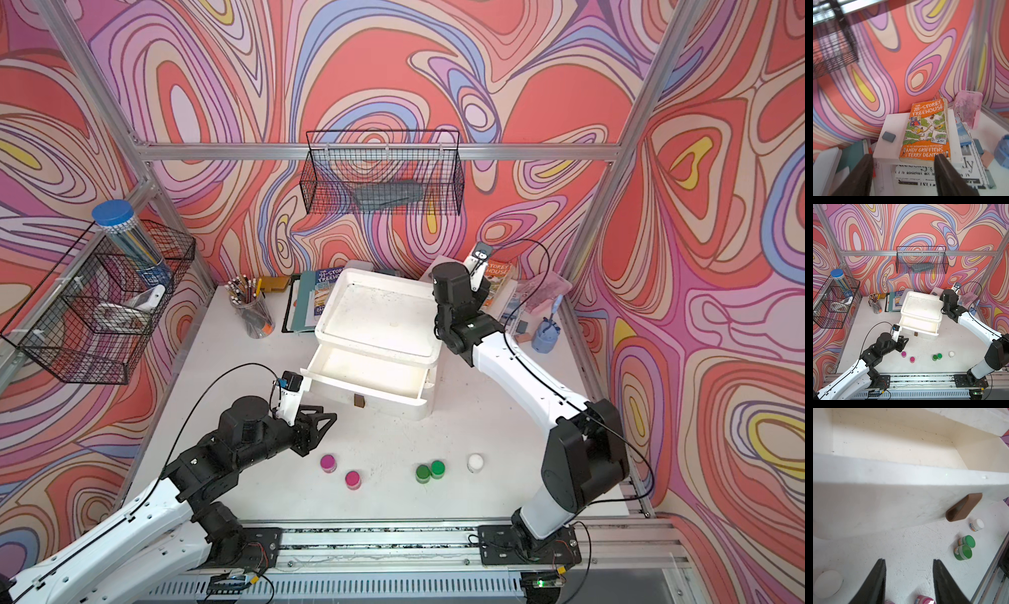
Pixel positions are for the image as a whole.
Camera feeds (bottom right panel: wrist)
I'd like to know the vertical offset, gripper frame, from my fingers' line to the white-lidded can seen at (827, 584).
=> 10.9 cm down
How should I move, left or right, to get my gripper in line with the white-lidded can seen at (827, 584)?
=> Left
What is the depth gap between the gripper fingertips and the white-lidded can seen at (827, 584), along the approach direction only?
=> 4.5 cm
